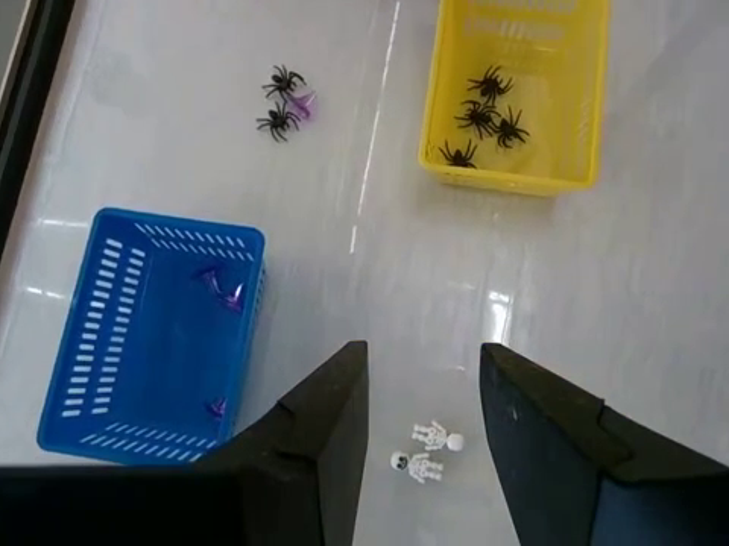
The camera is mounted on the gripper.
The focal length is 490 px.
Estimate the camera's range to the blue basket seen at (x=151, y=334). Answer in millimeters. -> 361 millimeters
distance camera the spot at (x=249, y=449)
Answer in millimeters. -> 62 millimeters
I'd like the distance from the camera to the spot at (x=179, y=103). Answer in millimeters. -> 397 millimeters
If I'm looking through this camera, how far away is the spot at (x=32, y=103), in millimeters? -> 399 millimeters
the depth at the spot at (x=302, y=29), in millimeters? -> 402 millimeters
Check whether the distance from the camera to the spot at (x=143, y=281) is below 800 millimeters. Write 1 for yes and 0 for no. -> 1
